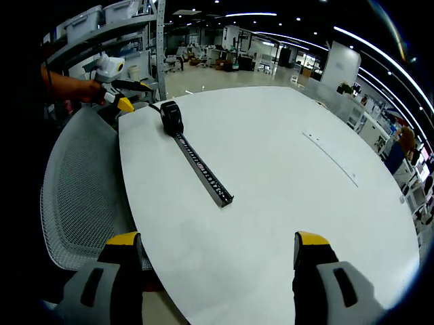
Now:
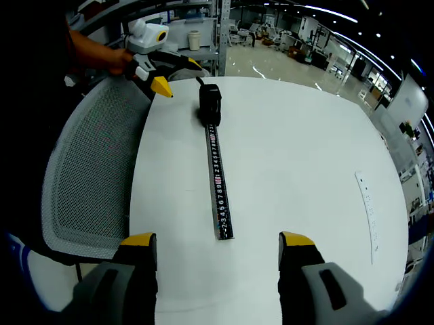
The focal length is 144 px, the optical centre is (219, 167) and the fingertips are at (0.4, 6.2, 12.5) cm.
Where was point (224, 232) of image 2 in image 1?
[223, 198]
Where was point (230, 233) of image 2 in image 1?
[228, 195]
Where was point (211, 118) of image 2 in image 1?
[176, 129]
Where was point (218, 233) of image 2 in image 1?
[219, 202]
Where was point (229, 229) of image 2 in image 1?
[226, 194]
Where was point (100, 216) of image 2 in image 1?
[102, 228]
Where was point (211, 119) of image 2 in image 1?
[175, 129]
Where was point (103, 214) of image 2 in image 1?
[104, 226]
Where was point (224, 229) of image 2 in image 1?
[222, 195]
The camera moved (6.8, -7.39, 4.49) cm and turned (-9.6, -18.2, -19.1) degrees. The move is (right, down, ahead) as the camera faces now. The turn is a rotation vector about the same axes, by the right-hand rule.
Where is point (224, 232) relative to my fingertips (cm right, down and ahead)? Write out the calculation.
Match in image 1: (223, 198)
Lens distortion: too large to triangulate
Depth by eye ~ 20.4 cm
Right of the camera ~ 0.8 cm
Down from the camera ~ 10.1 cm
Offset = (right, down, depth) - fingertips = (0.8, 10.1, 20.4) - (0.4, 6.2, 12.5) = (0.4, 3.9, 7.9) cm
Between the fingers? no
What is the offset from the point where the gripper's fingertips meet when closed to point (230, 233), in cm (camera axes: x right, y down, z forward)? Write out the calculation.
Match in image 1: (228, 195)
Lens distortion: too large to triangulate
Depth by eye ~ 20.5 cm
Right of the camera ~ 1.8 cm
Down from the camera ~ 10.2 cm
Offset = (right, down, depth) - fingertips = (1.8, 10.2, 20.5) - (0.4, 6.2, 12.5) = (1.4, 4.0, 8.0) cm
Between the fingers? no
